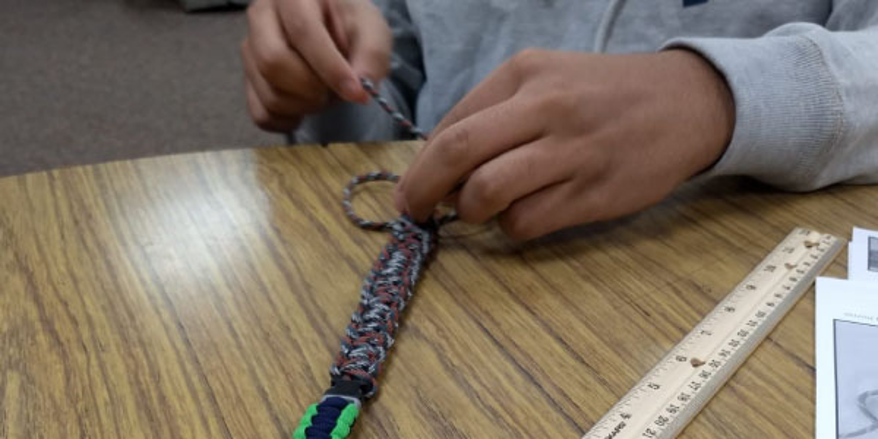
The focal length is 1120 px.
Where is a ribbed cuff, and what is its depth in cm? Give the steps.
Location: (774, 107)
Endpoints: (747, 40), (809, 188)
Span in the image = √((809 − 747)² + (188 − 40)²) = 160 px
Actual span ≈ 7.5 cm
Depth = focal length × actual span ÷ span in the image = 1120 × 7.5 ÷ 160 = 52.5 cm
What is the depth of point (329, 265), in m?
0.515
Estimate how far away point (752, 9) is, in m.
0.618
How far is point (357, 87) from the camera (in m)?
0.578
